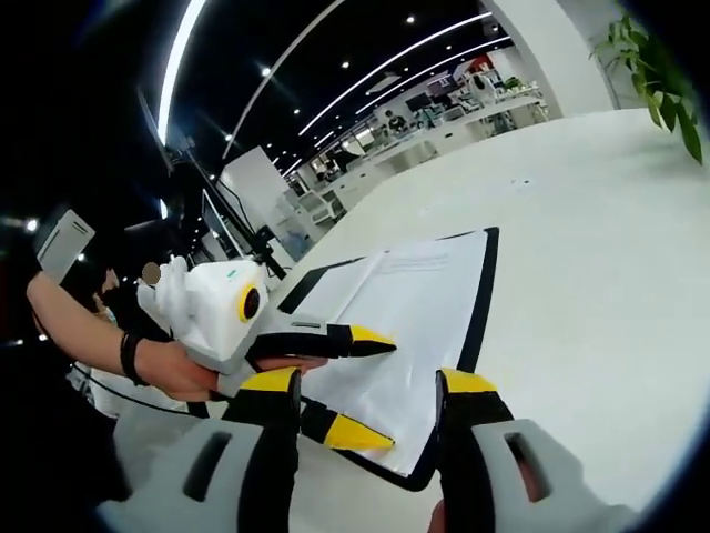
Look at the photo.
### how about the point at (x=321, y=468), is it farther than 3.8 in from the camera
yes

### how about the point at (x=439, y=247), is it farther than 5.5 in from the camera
yes

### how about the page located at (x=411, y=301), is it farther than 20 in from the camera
no

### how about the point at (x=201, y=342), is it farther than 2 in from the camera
yes

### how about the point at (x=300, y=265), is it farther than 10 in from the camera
yes

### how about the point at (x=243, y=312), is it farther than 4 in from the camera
yes

